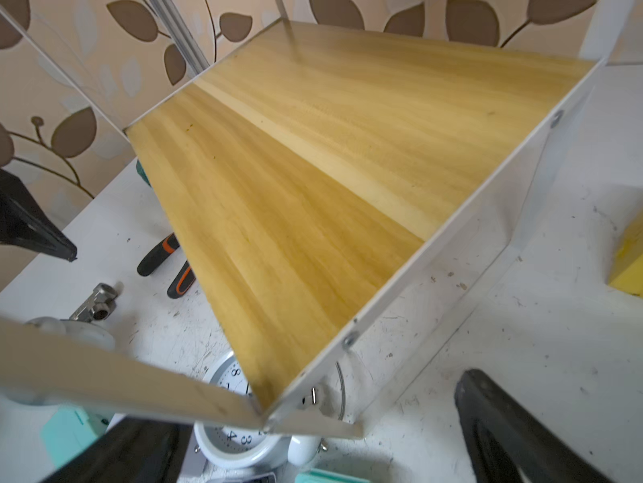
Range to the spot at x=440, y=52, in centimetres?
about 16.5 cm

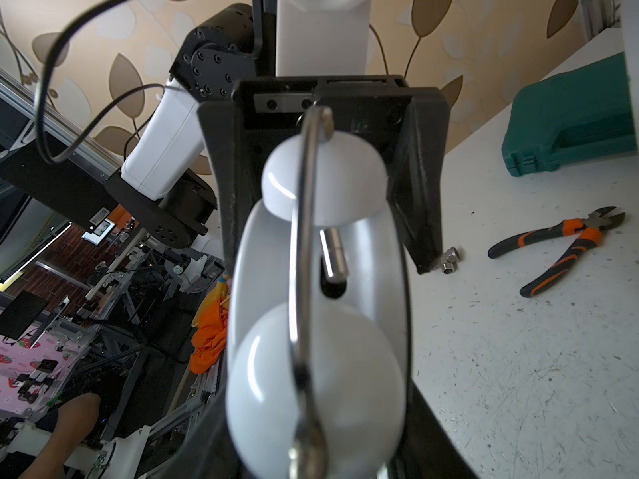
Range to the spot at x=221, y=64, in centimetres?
about 22.5 cm

